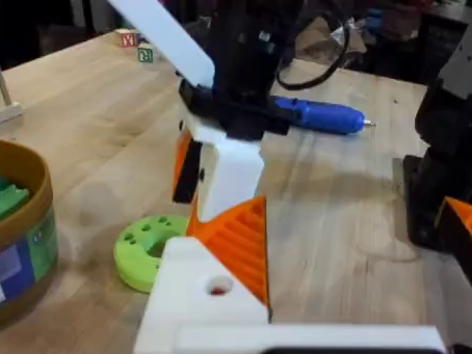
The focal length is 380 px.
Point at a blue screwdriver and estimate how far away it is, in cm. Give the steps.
Location: (325, 117)
Endpoints: (321, 131), (325, 102)
Apparent size = sqrt((325 - 321)**2 + (131 - 102)**2) = 29 px
Real size ~ 4.7 cm
Distance from the camera = focal length * real size / apparent size = 380 * 4.7 / 29 = 61.6 cm
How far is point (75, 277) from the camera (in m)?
0.34
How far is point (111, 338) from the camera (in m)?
0.29
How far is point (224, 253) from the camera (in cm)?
12.5
